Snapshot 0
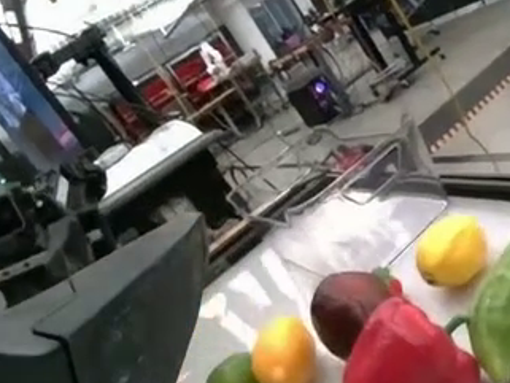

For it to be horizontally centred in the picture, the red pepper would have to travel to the left.
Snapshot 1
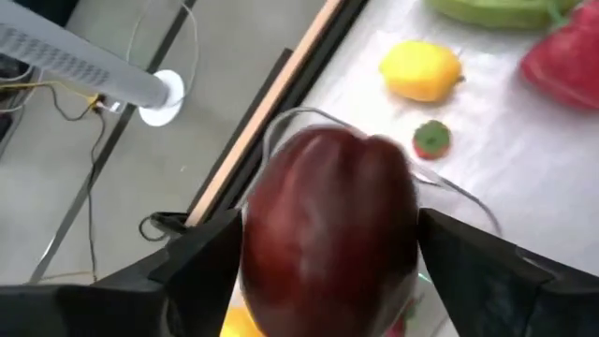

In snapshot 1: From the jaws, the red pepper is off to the right as seen in the photo.
